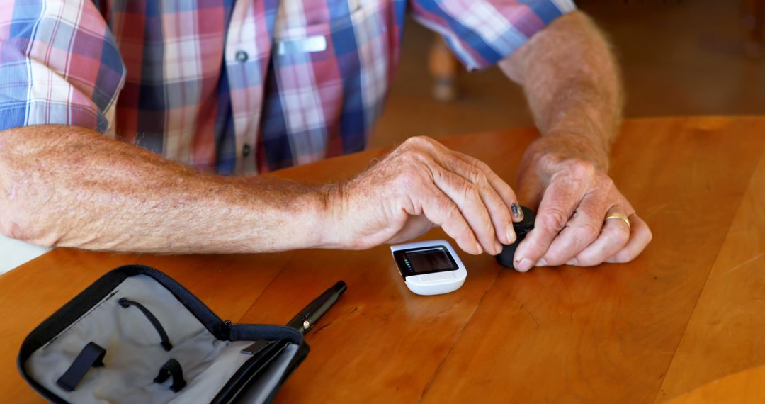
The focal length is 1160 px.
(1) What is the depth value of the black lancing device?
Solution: 93.4 centimetres.
